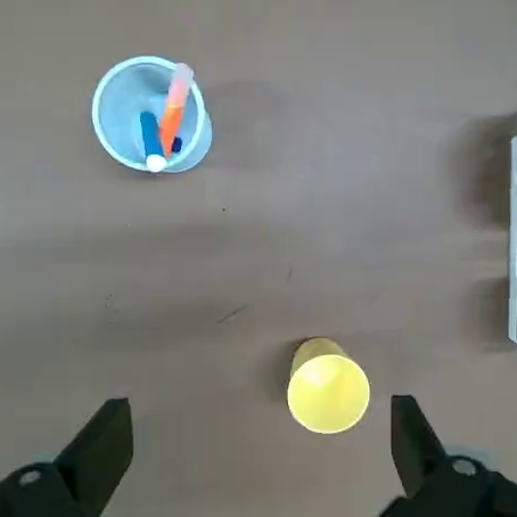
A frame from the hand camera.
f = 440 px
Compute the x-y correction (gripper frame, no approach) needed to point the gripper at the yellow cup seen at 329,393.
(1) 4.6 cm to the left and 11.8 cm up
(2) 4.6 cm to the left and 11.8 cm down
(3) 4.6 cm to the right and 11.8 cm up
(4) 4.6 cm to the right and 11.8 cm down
4
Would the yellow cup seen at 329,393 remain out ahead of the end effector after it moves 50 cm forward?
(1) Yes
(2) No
2
